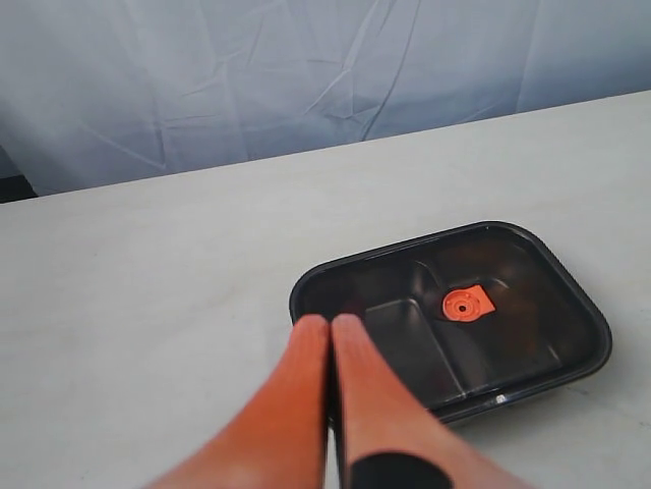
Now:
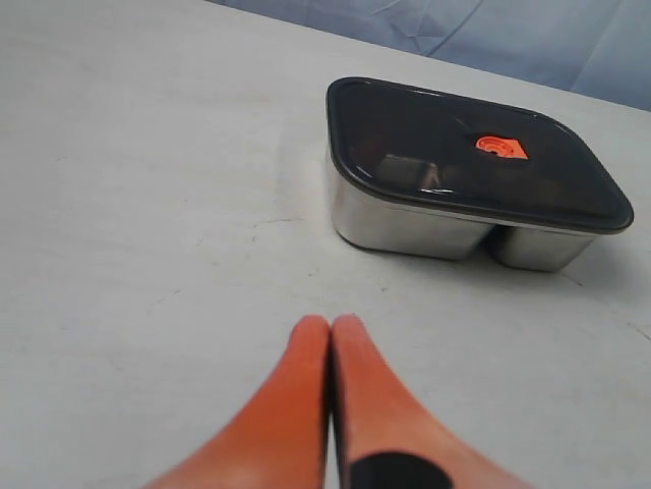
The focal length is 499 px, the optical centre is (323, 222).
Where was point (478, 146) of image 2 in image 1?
[445, 310]
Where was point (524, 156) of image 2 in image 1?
[491, 306]
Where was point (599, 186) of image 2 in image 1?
[571, 311]
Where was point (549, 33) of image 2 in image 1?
[478, 64]
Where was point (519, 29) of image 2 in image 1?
[447, 72]
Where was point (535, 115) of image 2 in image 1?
[486, 226]
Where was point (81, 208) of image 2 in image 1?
out of view
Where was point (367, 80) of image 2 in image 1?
[321, 268]
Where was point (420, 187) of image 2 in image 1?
hidden
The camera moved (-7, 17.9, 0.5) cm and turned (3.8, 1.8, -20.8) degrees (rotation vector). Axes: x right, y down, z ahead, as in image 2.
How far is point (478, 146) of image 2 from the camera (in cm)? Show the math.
In image 1: (445, 310)
Lens distortion: small
Corrected for the turn = (445, 310) rotated by (-3.8, -1.8, 20.8) degrees = (385, 379)
Disparity in y = 379 - 146 = 233 px
Pixels from centre = 379 - 222 = 157 px
Depth = (focal length * move down - pixels from centre * move ahead) / disparity = (499 * 17.9 - 157 * 0.5) / 233 = (8932.1 - 78.5) / 233 = 8853.6 / 233 = 38.0 cm
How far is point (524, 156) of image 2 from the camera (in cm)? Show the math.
In image 1: (491, 306)
Lens distortion: small
Corrected for the turn = (491, 306) rotated by (-3.8, -1.8, 20.8) degrees = (430, 391)
Disparity in y = 391 - 156 = 235 px
Pixels from centre = 391 - 222 = 169 px
Depth = (focal length * move down - pixels from centre * move ahead) / disparity = (499 * 17.9 - 169 * 0.5) / 235 = (8932.1 - 84.5) / 235 = 8847.6 / 235 = 37.6 cm
